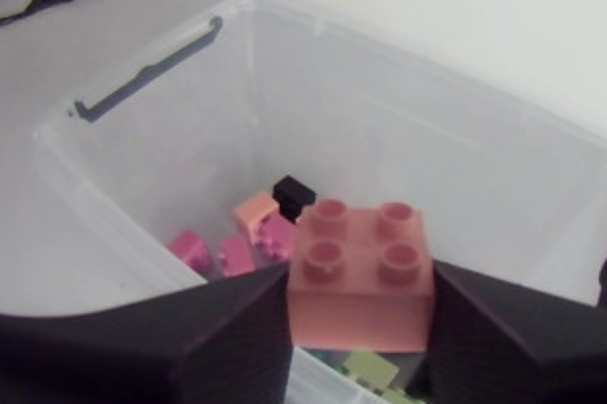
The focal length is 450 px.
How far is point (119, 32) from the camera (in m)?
0.587
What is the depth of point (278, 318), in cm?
8.3
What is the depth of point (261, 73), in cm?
32.5
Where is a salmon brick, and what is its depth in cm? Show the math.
Pixel: (361, 265)
Opposite edges: (358, 349), (365, 207)
Size in pixels = √((365 - 358)² + (349 - 207)²) = 142 px
Actual size ≈ 3.3 cm
Distance = focal length · actual size / size in pixels = 450 · 3.3 / 142 = 10.5 cm
